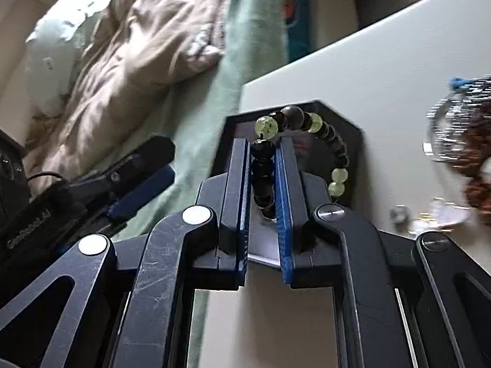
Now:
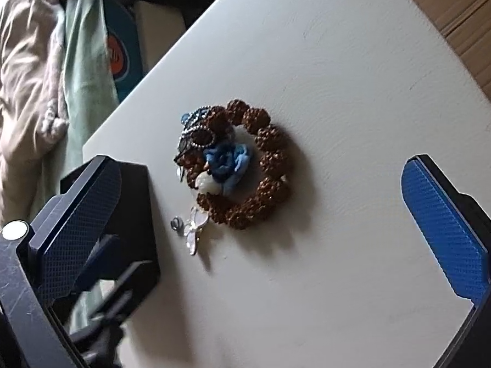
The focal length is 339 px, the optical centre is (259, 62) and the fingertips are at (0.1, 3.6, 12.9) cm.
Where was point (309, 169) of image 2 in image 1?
out of view
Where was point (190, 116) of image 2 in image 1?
[467, 82]
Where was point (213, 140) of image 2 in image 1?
out of view
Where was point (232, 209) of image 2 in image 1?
out of view
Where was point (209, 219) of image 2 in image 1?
[470, 218]
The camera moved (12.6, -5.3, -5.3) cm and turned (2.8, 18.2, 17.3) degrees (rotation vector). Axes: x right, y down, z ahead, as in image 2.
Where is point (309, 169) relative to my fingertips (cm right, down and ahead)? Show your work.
Same point in image 1: out of view, so can't triangulate
Depth by eye ≈ 19.9 cm
Right of the camera ≈ 3.1 cm
Down from the camera ≈ 6.6 cm
From the fingertips = (right, down, depth) - fingertips = (3.1, 6.6, 19.9) - (0.1, 3.6, 12.9) = (3.0, 3.0, 7.0) cm
Between the fingers? no
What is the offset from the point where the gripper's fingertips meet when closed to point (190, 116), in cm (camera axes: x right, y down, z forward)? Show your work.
Same point in image 1: (467, 82)
Lens distortion: too large to triangulate
Depth by eye ≈ 25.7 cm
Right of the camera = (x - centre x) · depth / focal length = (190 - 259) · 25.7 / 339 = -5.2 cm
Down from the camera = (y - centre y) · depth / focal length = (116 - 62) · 25.7 / 339 = 4.1 cm
From the fingertips = (right, down, depth) - fingertips = (-5.2, 4.1, 25.7) - (0.1, 3.6, 12.9) = (-5.3, 0.5, 12.8) cm
Between the fingers? no
